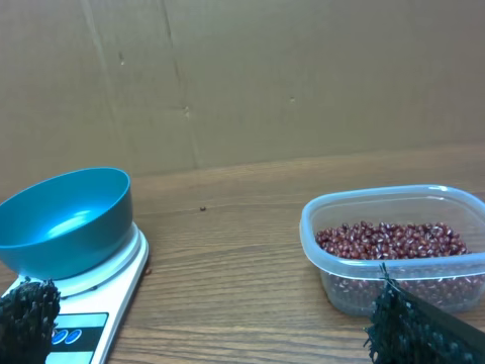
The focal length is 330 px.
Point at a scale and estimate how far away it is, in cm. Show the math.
Location: (96, 292)
Endpoints: (59, 280), (127, 309)
Apparent size = sqrt((127 - 59)^2 + (309 - 280)^2) = 74 px
Actual size ≈ 7.8 cm
Distance from the camera = focal length * actual size / apparent size = 330 * 7.8 / 74 = 34.8 cm
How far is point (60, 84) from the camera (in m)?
0.620
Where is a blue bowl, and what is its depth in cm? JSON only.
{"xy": [50, 208], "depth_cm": 43.7}
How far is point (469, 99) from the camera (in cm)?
52.7
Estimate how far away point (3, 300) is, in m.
0.077
